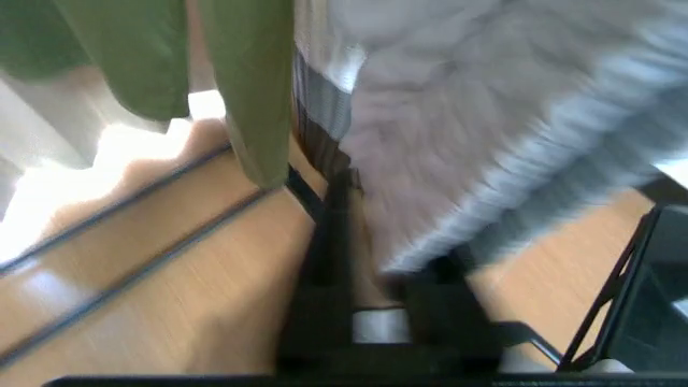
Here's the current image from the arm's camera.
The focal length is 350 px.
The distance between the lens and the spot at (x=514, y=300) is 87.0 cm.
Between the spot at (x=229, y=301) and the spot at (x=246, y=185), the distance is 26.6 cm.
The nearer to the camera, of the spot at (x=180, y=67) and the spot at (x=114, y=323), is the spot at (x=180, y=67).
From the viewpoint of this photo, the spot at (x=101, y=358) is 62.9 cm away.
